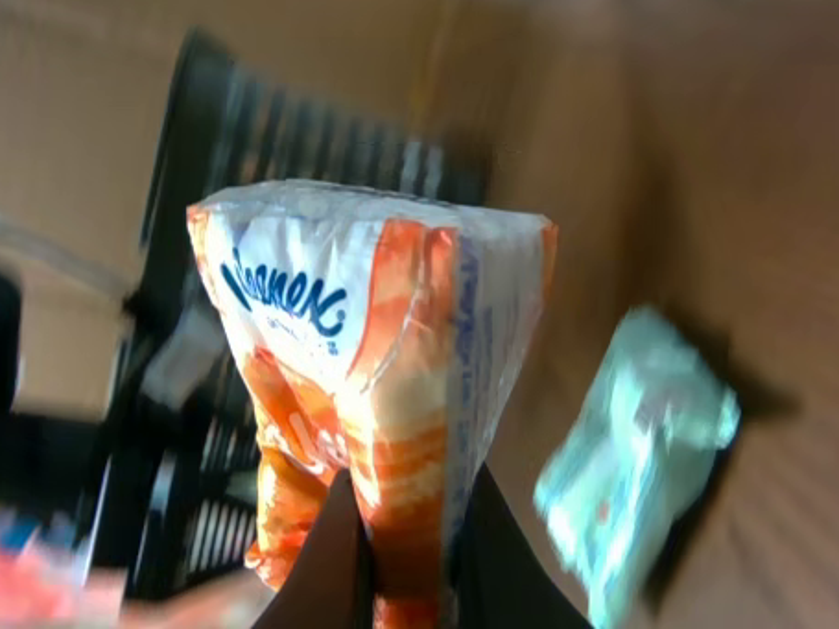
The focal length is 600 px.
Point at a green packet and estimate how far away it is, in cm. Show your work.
Location: (622, 478)
Edge pixels: (566, 569), (694, 351)
Apparent span = sqrt((694 - 566)^2 + (569 - 351)^2) = 253 px
True span: about 11.4 cm
Depth = focal length * true span / apparent span = 600 * 11.4 / 253 = 27.0 cm
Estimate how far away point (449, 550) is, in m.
0.074
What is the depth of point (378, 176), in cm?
52.7
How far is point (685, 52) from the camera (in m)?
0.316
